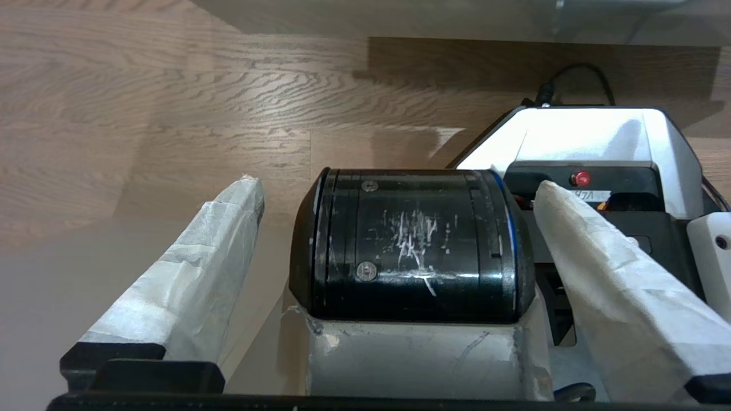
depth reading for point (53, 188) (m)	1.022
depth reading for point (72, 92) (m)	0.954
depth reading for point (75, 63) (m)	0.936
